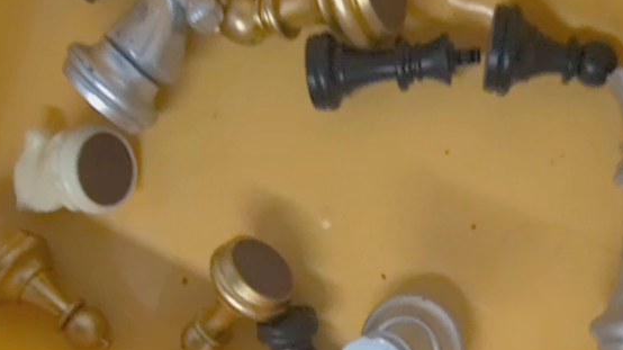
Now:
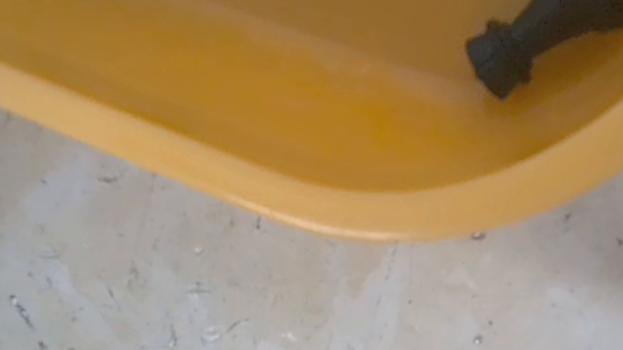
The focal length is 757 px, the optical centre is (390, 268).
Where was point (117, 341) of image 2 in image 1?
out of view
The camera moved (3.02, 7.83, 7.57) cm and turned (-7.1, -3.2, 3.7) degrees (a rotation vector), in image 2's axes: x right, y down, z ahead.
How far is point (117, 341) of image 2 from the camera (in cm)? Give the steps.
Match in image 1: out of view, so can't triangulate
Depth by eye ≈ 18.8 cm
